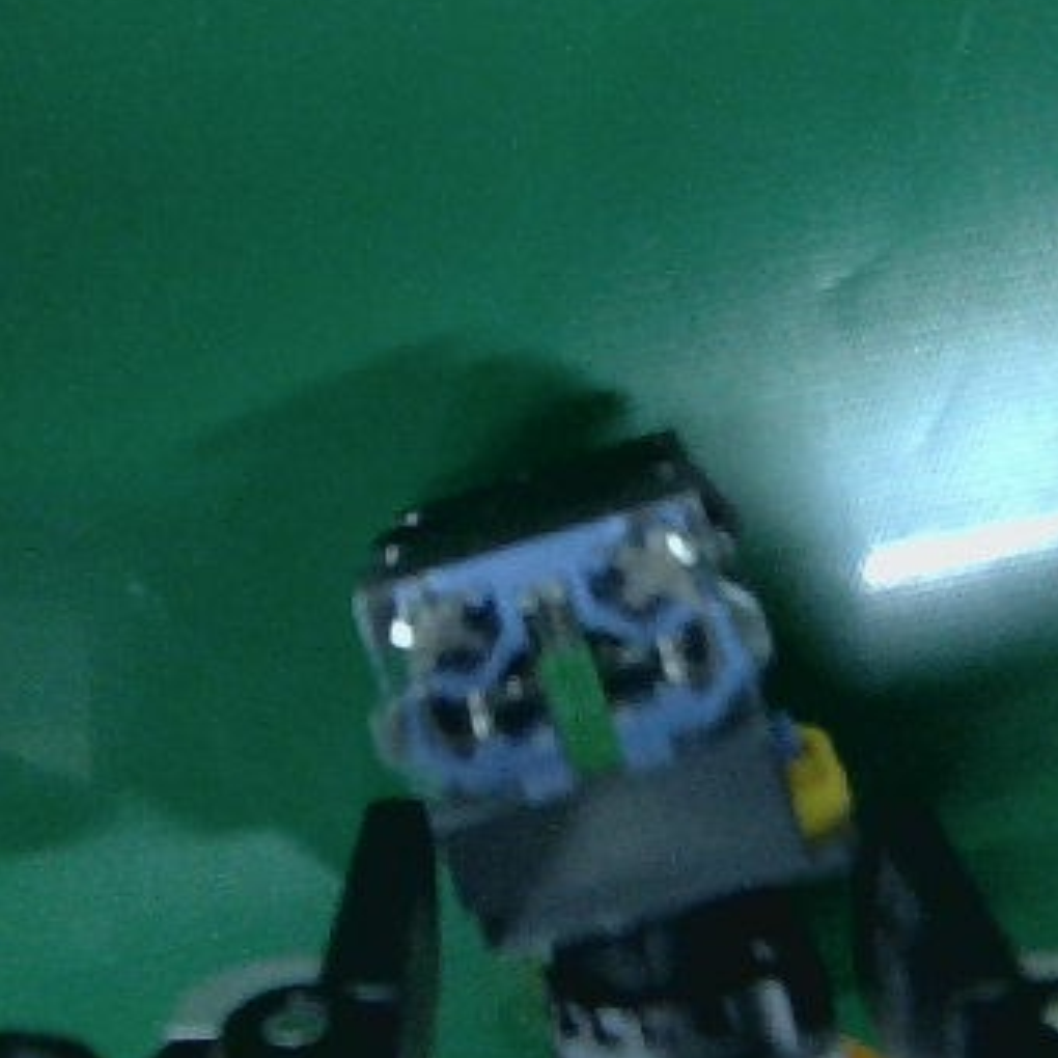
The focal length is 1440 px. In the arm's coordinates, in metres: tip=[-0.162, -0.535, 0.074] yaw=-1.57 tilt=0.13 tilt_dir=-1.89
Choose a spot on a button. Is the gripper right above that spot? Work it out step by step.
Button: pixel (558, 676)
Where the gripper would land: (661, 871)
Gap right in the picture ≈ -0.014 m
Gap up in the picture ≈ 0.032 m
Picture right, in the arm's axes = (cos(yaw), sin(yaw)) = (cos(-1.57), sin(-1.57)) = (0.001, -1.000)
Picture up, in the arm's axes = (-sin(yaw), cos(yaw)) = (1.000, 0.001)
Move = gap right · picture right + gap up · picture up = -0.014 · (0.001, -1.000) + 0.032 · (1.000, 0.001) = (0.032, 0.014) m
Goal = tip + move = (-0.162, -0.535) + (0.032, 0.014) = (-0.130, -0.521) m
Length of the move = √(0.032² + 0.014²) = 0.035 m
Lined up (within 0.02 m)? 0.035 ≥ 0.02, so no
